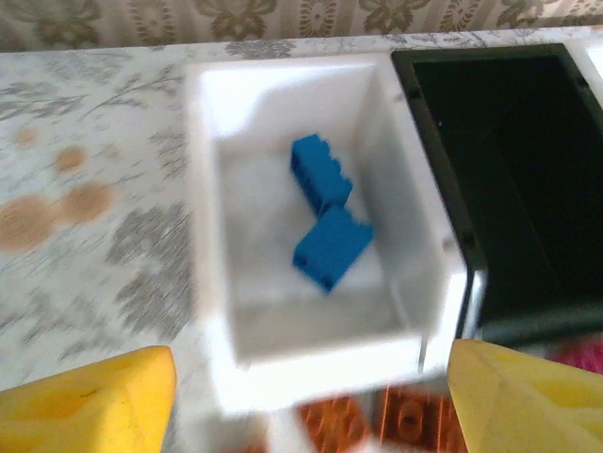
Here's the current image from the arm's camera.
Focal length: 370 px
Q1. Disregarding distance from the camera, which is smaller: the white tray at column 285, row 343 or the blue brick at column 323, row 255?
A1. blue brick

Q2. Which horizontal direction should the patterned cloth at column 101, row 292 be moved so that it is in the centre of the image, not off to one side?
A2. right

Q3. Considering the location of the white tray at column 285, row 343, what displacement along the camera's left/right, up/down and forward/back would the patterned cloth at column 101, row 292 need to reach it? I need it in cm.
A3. 11.5 to the right; 3.1 down; 0.2 back

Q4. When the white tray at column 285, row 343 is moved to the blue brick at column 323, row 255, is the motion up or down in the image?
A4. up

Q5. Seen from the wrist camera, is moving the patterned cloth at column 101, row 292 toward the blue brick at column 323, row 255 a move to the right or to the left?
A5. right

